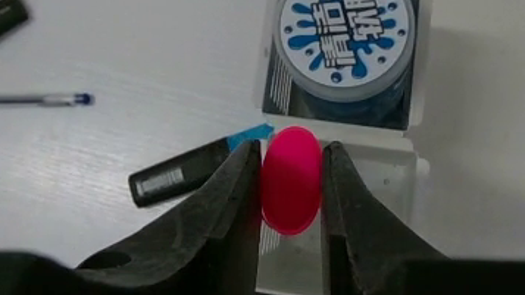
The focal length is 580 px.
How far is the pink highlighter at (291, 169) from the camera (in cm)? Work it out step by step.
Physical size ≈ 2.6 cm
Edges: (291, 128), (291, 235)
Size in the image = 235 - 128 = 107 px
Depth = focal length * physical size / size in the image = 580 * 2.6 / 107 = 14.1 cm
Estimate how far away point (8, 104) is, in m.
0.417
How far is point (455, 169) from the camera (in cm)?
37.9
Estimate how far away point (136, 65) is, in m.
0.415
